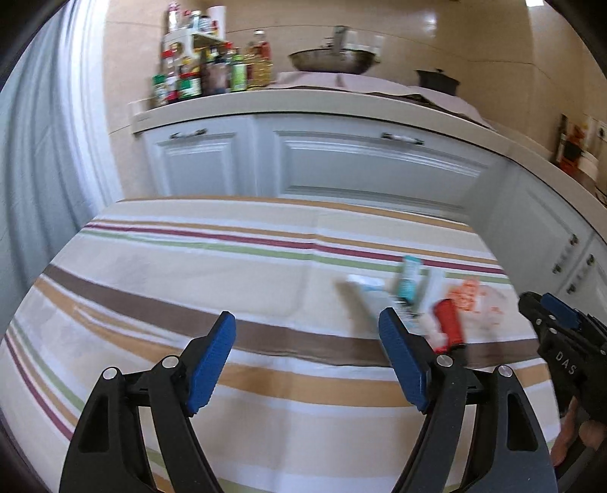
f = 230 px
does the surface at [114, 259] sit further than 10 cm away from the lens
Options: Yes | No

Yes

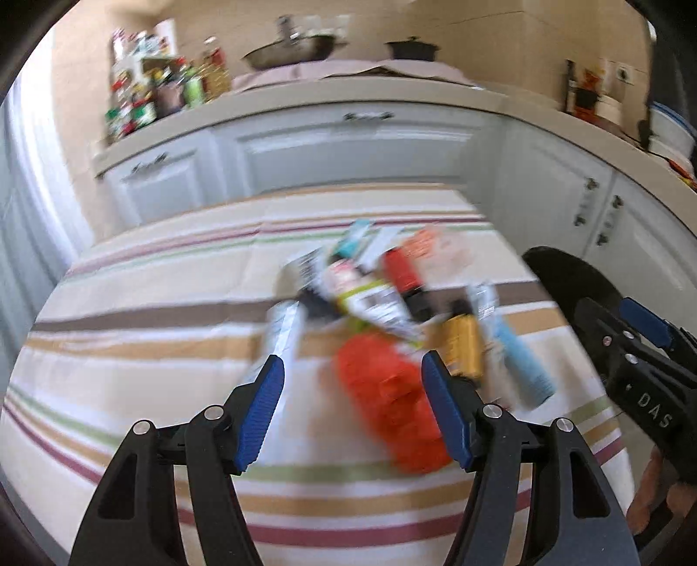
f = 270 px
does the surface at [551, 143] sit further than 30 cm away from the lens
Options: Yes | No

Yes

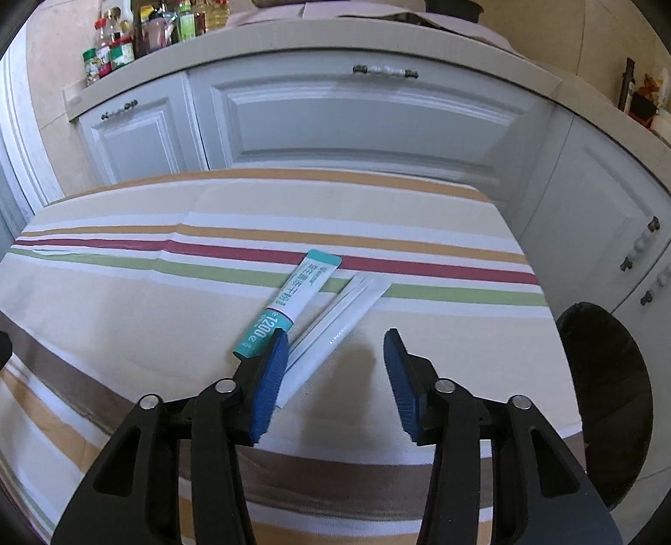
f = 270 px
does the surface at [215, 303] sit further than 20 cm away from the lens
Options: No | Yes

No

